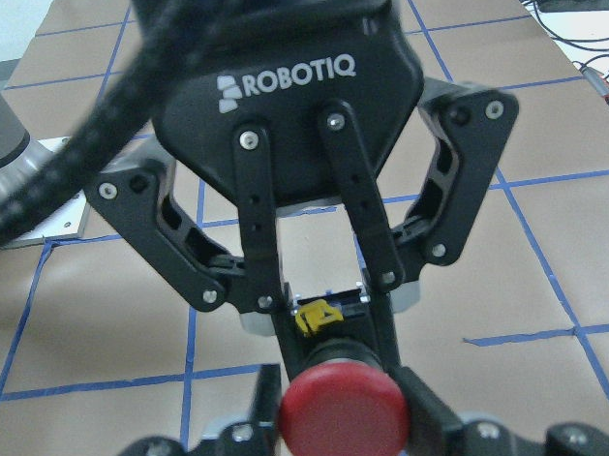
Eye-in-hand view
* **the spot at pixel (271, 306)/the spot at pixel (515, 326) closer to camera:** spot at pixel (271, 306)
* **camera range to the spot at pixel (41, 377) (m):** 0.551
* **estimated depth of the spot at pixel (244, 238) (m):** 0.179
* **the spot at pixel (96, 50) distance from viewpoint (m):** 1.058
* **the spot at pixel (527, 239)/the spot at pixel (343, 366) closer to camera:** spot at pixel (343, 366)
* **distance the spot at pixel (515, 326) to the spot at pixel (271, 306) (m):** 0.447
